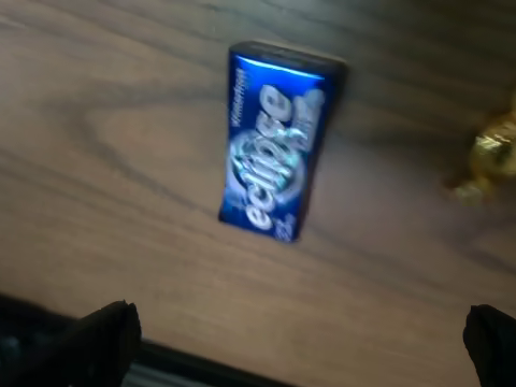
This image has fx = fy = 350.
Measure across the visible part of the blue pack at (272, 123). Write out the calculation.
Actual size ≈ 7.8 cm
Edges: (246, 228), (291, 49)
Size in the image = √((291 - 246)² + (228 - 49)²) = 185 px
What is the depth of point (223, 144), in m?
0.160
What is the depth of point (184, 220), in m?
0.188
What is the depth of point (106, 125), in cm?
16.6
